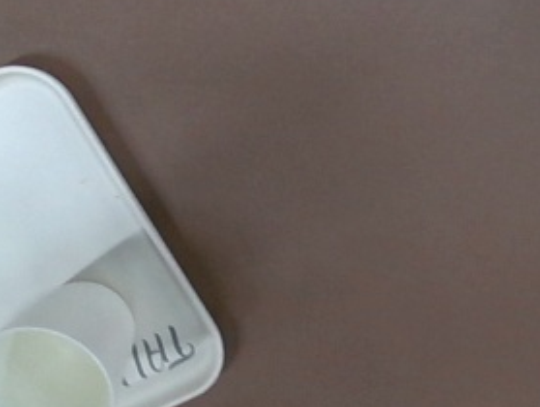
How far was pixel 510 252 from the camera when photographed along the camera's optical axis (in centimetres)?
42.2

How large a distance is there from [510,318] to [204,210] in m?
0.189

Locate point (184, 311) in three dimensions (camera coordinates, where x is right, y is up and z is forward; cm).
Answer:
(-5.0, -6.4, 44.9)

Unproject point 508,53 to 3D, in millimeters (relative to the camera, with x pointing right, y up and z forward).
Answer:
(126, 79, 390)

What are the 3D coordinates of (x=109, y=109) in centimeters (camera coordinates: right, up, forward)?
(-8.9, 5.2, 41.9)

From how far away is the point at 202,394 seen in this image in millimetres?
468

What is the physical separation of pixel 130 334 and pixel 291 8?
0.687 ft

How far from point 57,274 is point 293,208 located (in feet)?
0.481

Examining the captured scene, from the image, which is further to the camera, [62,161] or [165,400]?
[165,400]

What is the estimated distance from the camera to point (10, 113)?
41.9 cm

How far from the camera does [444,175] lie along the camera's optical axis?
412mm

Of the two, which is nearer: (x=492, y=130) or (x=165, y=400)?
(x=492, y=130)

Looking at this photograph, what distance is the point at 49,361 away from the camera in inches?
16.13

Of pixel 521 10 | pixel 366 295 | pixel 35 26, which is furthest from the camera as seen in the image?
pixel 366 295

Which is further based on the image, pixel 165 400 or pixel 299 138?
pixel 165 400

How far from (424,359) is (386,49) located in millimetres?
185

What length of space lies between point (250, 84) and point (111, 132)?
0.083m

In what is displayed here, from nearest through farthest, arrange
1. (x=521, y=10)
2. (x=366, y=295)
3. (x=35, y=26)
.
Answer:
(x=521, y=10)
(x=35, y=26)
(x=366, y=295)

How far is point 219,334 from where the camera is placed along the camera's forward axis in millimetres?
448

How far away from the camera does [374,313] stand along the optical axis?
1.445 feet

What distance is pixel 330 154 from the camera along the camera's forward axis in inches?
16.35

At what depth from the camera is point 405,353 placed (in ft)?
1.465
